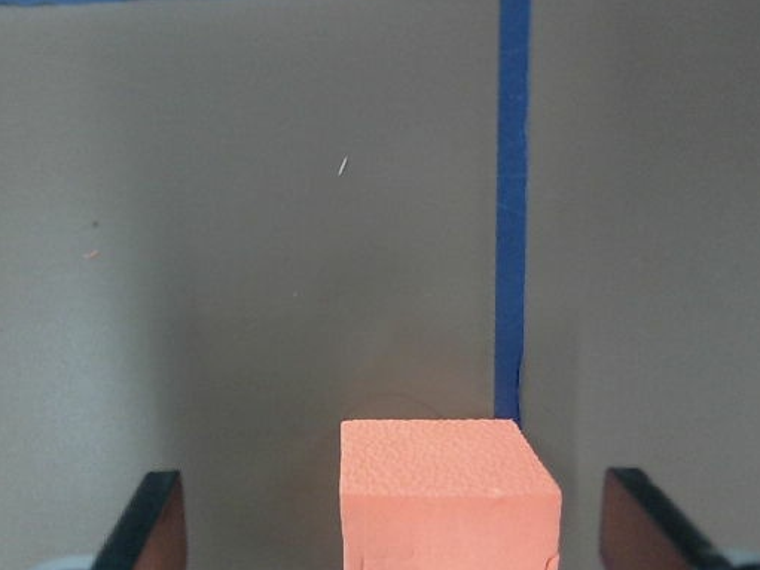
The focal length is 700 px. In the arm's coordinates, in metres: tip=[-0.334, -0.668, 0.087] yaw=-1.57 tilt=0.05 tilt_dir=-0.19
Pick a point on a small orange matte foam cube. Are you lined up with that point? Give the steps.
Small orange matte foam cube: pixel (449, 499)
Spot straight below the gripper: (377, 390)
Error right in the image ≈ 0.017 m
Error up in the image ≈ -0.014 m
Image right, in the arm's axes = (cos(yaw), sin(yaw)) = (cos(-1.57), sin(-1.57)) = (0.001, -1.000)
Image up, in the arm's axes = (-sin(yaw), cos(yaw)) = (1.000, 0.001)
Move = error right * image right + error up * image up = 0.017 * (0.001, -1.000) + (-0.014) * (1.000, 0.001) = (-0.014, -0.017) m
New position = tip + move = (-0.334, -0.668) + (-0.014, -0.017) = (-0.348, -0.685) m
Distance to move = sqrt((-0.014)^2 + (-0.017)^2) = 0.022 m
Lined up (within 0.02 m)? 0.022 >= 0.02, so no
